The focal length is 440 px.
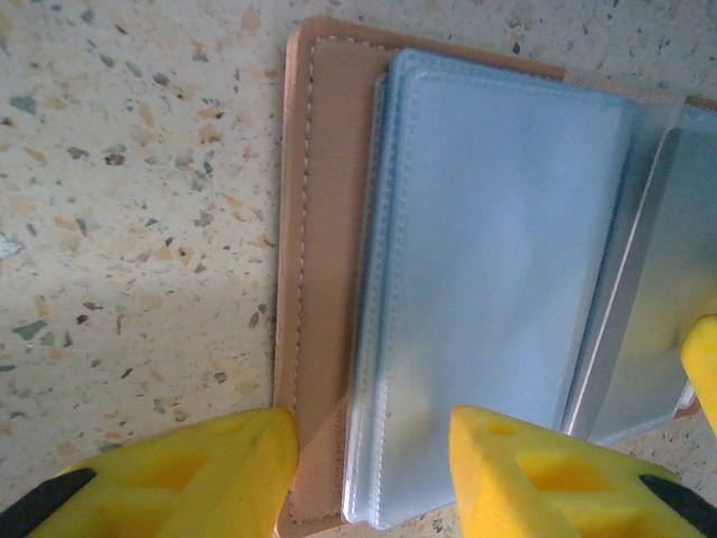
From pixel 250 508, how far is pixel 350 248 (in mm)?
47

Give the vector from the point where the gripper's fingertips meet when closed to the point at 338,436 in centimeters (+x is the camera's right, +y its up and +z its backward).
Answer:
(-0.5, -0.2, 0.0)

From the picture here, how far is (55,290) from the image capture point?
6.7 cm

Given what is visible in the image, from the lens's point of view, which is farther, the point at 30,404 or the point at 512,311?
the point at 512,311

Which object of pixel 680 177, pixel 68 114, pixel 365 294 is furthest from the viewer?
pixel 680 177

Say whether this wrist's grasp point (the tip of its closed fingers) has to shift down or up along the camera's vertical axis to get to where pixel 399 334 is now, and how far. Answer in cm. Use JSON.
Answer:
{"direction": "up", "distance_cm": 2.1}

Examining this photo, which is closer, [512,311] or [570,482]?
[570,482]

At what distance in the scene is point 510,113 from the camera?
0.267ft

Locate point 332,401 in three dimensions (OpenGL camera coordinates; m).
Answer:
(-0.005, -0.028, -0.090)

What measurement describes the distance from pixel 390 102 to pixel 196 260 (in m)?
0.043

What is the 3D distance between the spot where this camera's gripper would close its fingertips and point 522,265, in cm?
4.9

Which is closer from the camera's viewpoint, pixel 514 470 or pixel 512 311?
pixel 514 470

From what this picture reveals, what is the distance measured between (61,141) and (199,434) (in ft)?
0.167

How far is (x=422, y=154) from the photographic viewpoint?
2.99 inches

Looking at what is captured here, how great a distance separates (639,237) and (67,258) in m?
0.123

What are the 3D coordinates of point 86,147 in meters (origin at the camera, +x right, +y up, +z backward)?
(-0.040, 0.018, -0.064)

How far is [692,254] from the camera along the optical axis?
0.396 feet

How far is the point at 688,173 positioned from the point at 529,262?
0.179ft

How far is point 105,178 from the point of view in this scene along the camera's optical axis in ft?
0.217

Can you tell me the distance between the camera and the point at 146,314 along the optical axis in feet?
0.242

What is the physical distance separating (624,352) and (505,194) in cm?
6.8

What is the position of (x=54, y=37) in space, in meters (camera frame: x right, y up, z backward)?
(-0.042, 0.032, -0.059)

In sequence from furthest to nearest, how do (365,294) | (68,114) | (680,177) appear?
(680,177)
(365,294)
(68,114)

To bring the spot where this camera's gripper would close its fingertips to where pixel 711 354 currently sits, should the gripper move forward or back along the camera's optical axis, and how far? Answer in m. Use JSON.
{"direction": "forward", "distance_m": 0.021}

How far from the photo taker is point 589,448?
0.069m

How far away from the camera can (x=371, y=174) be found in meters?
0.079

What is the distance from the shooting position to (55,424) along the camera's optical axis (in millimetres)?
72
